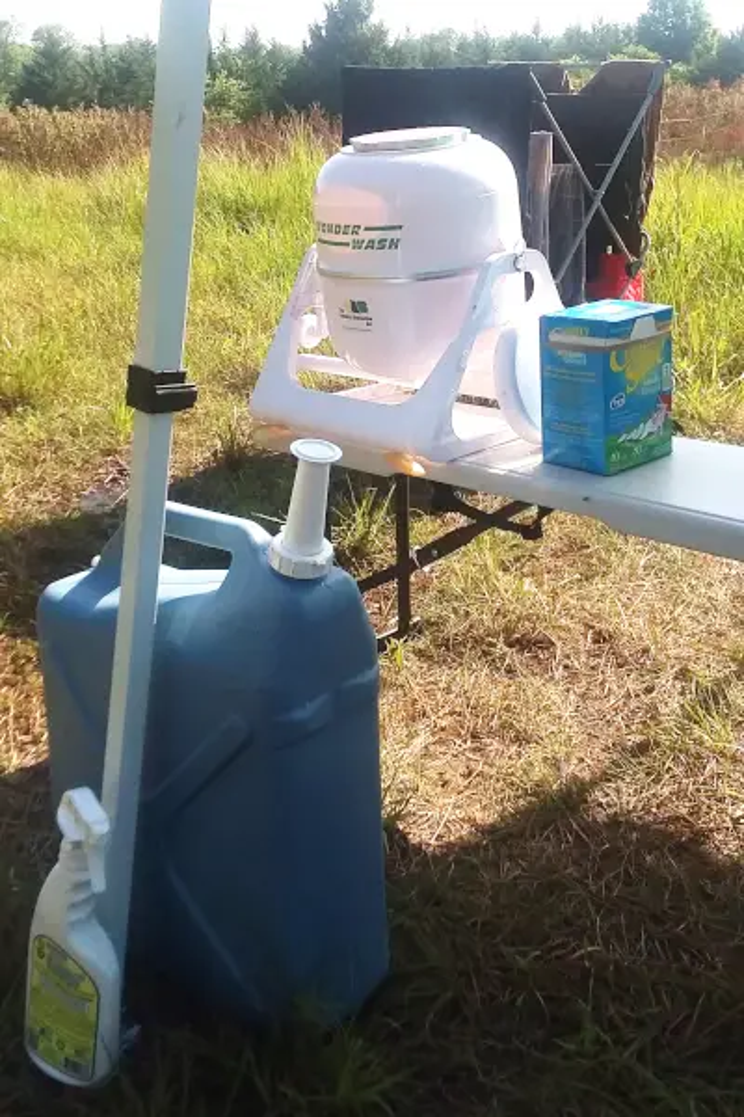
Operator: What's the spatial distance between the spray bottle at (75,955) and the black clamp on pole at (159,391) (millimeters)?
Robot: 509 mm.
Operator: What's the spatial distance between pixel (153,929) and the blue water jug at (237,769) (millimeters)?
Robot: 230 mm.
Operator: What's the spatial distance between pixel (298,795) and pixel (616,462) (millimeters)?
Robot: 518 mm.
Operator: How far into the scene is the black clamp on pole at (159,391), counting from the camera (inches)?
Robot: 62.0 in.
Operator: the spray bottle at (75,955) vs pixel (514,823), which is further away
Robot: Pixel (514,823).
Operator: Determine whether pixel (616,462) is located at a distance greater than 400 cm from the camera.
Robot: No.
